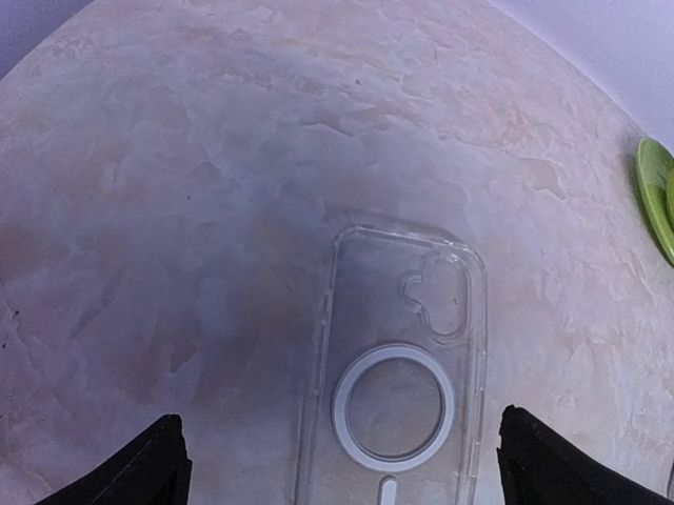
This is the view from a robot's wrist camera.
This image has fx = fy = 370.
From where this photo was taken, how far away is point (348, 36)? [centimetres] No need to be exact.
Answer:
roughly 21cm
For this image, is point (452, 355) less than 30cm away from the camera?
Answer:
yes
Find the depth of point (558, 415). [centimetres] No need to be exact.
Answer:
roughly 17cm
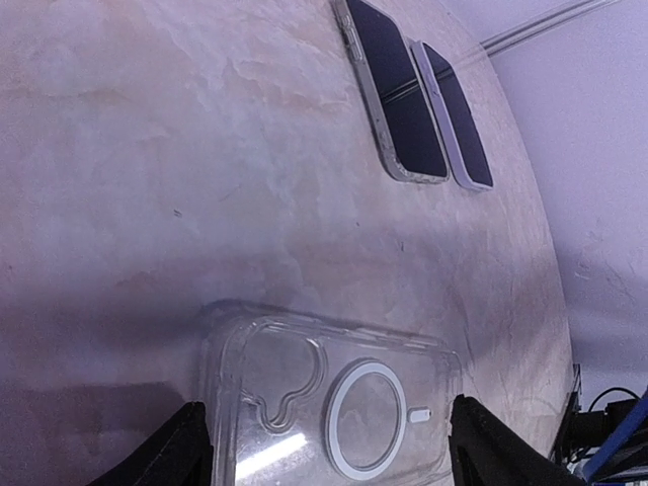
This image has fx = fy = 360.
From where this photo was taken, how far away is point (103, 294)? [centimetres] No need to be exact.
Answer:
roughly 9cm
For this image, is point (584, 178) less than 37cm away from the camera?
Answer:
no
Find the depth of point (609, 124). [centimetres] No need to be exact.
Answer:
roughly 54cm
